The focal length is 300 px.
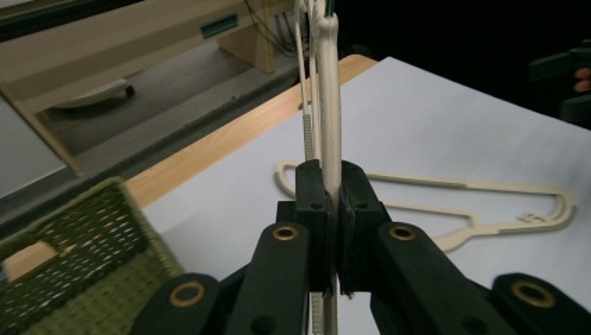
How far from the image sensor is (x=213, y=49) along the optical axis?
2114 mm

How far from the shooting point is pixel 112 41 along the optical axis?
1.22 metres

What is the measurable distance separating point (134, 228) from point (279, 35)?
166.4 cm

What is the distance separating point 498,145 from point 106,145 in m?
1.60

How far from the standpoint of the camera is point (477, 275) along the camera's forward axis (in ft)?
1.16

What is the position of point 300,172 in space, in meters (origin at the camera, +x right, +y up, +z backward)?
(0.001, -0.002, -0.102)

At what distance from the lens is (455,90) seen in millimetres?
609

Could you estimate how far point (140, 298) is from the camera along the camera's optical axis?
35.4 centimetres

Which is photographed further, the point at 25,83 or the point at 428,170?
the point at 25,83

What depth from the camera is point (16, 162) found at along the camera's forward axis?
1167 millimetres

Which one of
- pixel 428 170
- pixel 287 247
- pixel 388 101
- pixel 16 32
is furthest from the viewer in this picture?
pixel 16 32

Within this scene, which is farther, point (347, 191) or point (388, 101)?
point (388, 101)

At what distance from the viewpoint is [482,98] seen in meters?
0.58

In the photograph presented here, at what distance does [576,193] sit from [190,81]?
184.9 cm

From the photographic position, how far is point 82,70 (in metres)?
1.20

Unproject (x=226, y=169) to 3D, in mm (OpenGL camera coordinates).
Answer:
(-114, -3, -495)

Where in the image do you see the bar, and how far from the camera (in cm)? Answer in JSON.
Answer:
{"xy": [329, 105], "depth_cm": 8.4}

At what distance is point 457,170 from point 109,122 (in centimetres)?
171.5
